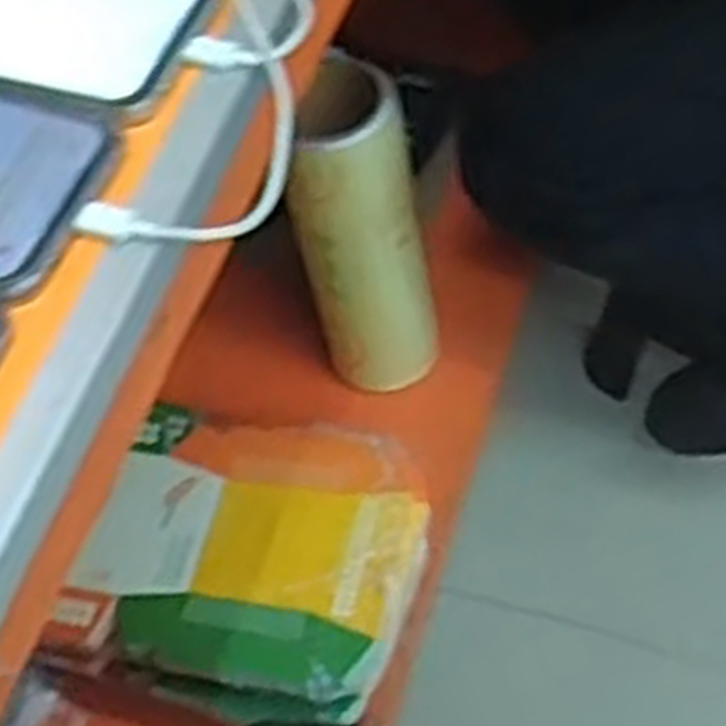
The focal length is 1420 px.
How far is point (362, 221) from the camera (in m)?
1.079
